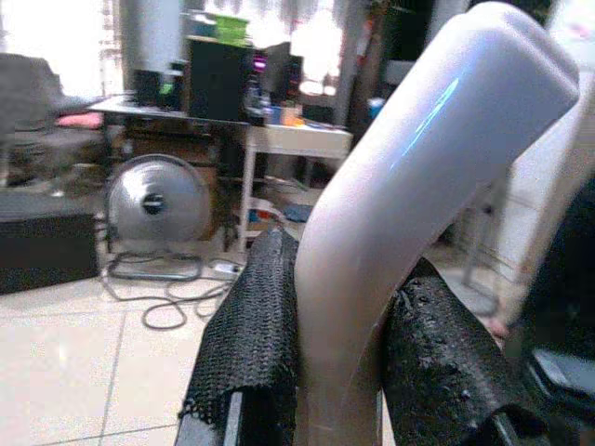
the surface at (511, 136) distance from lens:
6.4 cm.
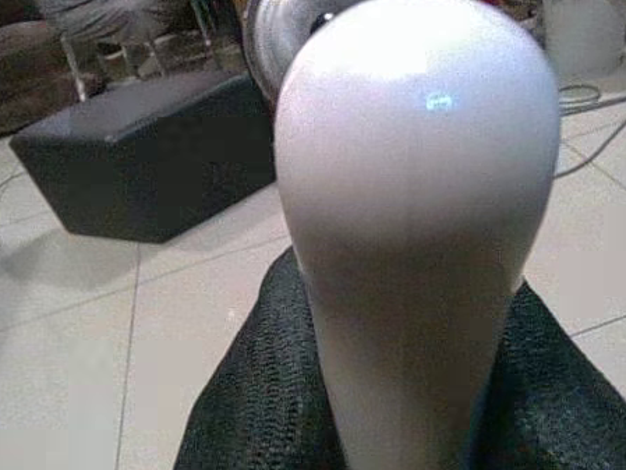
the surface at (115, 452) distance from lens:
89.3 cm.
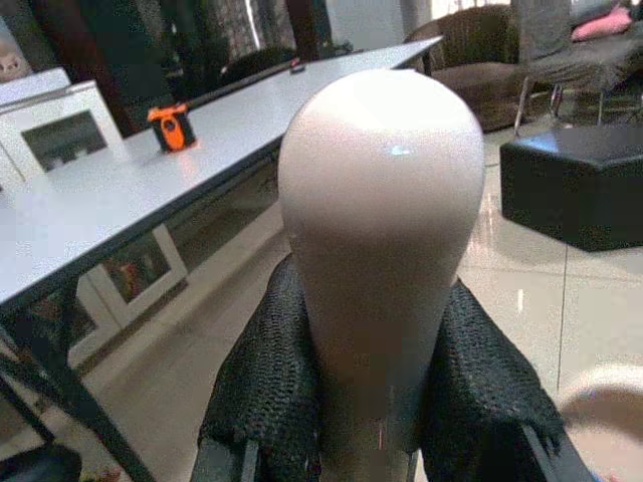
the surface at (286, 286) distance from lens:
7.0 cm.
